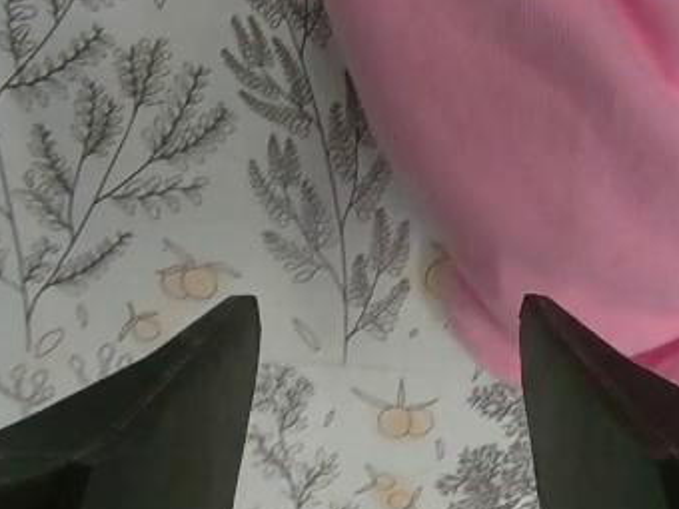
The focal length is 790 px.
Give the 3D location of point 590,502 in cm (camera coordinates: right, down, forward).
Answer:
(3.1, 3.0, 9.5)

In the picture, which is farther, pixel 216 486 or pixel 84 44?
pixel 84 44

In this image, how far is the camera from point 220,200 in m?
0.182

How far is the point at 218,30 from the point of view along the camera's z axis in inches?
6.36

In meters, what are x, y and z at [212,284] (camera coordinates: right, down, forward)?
(-0.031, 0.007, 0.194)

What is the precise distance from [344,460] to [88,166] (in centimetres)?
10.6

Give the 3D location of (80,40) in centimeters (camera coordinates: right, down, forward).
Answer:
(-5.4, -4.4, 16.4)

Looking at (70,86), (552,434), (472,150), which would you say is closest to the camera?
(552,434)

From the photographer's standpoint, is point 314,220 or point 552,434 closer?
point 552,434

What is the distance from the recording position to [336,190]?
17.9 cm

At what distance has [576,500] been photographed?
0.336 ft

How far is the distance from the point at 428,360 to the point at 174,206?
0.074 metres

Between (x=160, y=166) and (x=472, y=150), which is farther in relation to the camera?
(x=160, y=166)

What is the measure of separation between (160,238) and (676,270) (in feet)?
0.381

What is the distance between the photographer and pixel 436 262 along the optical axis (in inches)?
7.40

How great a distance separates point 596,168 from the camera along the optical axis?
0.144 m

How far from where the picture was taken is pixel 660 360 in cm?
18.2

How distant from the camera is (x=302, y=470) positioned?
225mm

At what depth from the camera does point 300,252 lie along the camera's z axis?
0.618 ft

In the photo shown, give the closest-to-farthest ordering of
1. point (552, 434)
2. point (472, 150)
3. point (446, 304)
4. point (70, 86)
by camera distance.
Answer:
point (552, 434) < point (472, 150) < point (70, 86) < point (446, 304)

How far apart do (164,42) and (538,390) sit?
102 millimetres

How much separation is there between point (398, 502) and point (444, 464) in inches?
0.77

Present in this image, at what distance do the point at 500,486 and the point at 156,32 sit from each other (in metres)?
0.153
